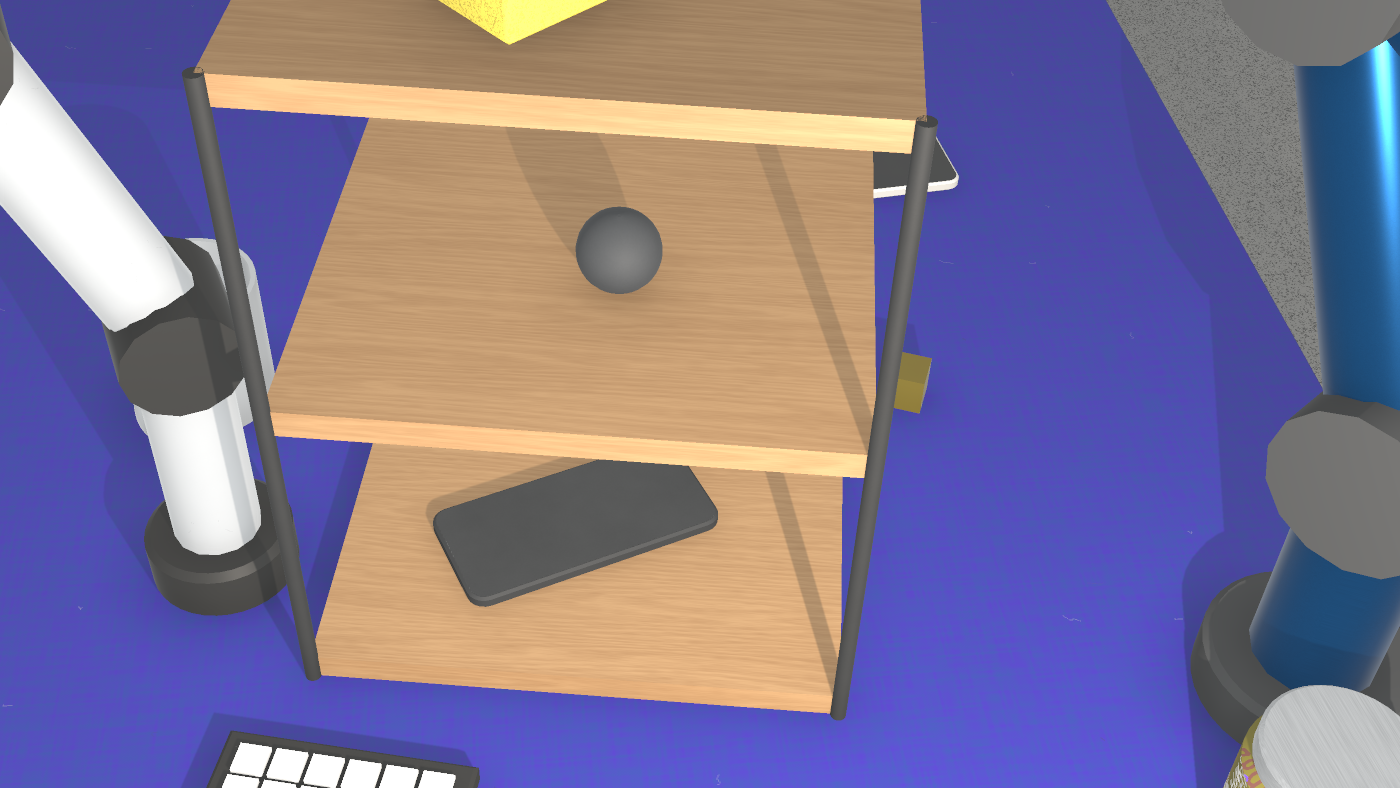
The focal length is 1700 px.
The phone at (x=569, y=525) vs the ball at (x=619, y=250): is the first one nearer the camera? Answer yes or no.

No.

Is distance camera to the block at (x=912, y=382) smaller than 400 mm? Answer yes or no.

No.

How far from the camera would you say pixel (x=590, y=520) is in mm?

In camera coordinates, pixel (x=590, y=520) has a depth of 966 mm.

